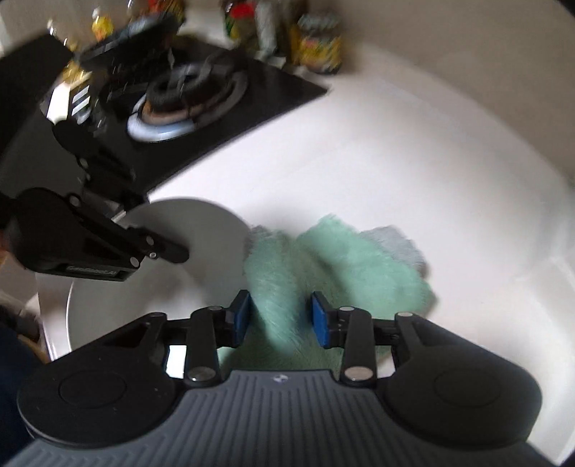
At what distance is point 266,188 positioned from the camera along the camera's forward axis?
0.936 ft

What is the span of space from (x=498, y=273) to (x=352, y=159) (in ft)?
0.68

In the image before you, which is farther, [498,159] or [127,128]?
[127,128]

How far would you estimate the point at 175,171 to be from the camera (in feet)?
1.01

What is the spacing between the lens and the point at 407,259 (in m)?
0.23

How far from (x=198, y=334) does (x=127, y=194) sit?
169mm

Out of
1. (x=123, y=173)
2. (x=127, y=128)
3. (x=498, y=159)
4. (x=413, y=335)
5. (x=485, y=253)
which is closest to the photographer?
(x=413, y=335)

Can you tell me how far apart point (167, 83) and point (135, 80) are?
224 millimetres

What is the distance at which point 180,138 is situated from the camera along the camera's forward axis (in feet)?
1.10

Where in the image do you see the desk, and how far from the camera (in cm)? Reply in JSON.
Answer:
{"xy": [413, 151], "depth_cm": 29.7}

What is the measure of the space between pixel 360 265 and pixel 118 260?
0.18m

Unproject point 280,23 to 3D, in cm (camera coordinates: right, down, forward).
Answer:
(-1.0, -35.8, 35.7)

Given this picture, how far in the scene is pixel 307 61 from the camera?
37.9 centimetres

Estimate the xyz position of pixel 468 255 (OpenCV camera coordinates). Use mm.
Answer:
(182, 22, 225)

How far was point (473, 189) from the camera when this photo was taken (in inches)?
10.33

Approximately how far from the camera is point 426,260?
0.23 m

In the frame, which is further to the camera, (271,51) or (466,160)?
(271,51)

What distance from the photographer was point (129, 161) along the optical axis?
0.33 metres
